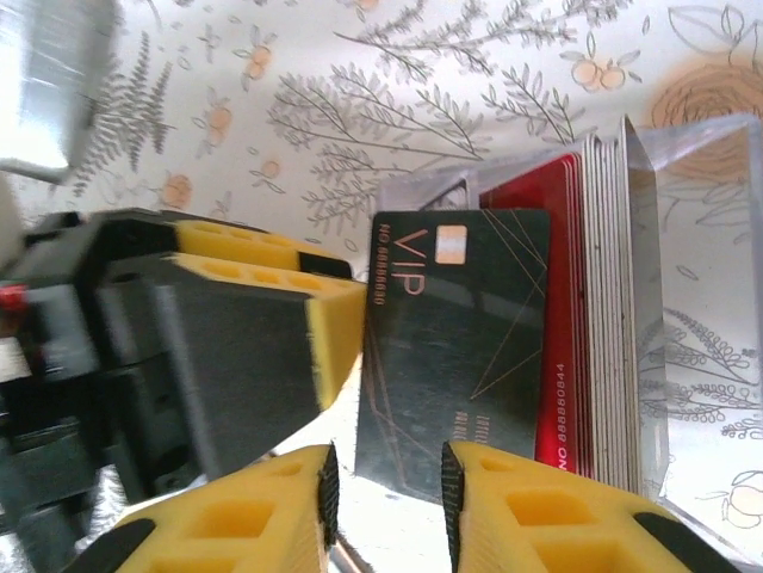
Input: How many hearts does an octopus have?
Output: An octopus has three hearts.
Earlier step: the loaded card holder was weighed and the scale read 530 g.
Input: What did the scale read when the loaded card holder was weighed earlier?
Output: The scale read 530 g.
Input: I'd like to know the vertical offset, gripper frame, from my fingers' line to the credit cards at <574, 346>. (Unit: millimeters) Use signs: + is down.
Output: -11
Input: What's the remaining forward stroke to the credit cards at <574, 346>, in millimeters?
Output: 25
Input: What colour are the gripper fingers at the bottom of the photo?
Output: Yellow with black tips.
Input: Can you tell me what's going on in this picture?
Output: Yellow and black gripper parts are near a clear holder of upright cards, with a black card in front, on a surface printed with plants and fruit.
